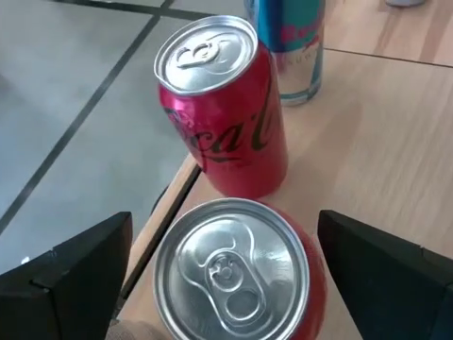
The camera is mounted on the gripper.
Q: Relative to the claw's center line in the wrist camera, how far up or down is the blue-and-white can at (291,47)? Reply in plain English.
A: That's 65 mm up, gripper frame.
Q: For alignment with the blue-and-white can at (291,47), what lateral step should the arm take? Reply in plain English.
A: From here, 52 mm right.
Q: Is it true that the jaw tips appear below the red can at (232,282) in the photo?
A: No.
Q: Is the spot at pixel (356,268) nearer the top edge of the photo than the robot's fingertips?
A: No.
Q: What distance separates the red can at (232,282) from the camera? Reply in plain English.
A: Estimated at 81 mm.
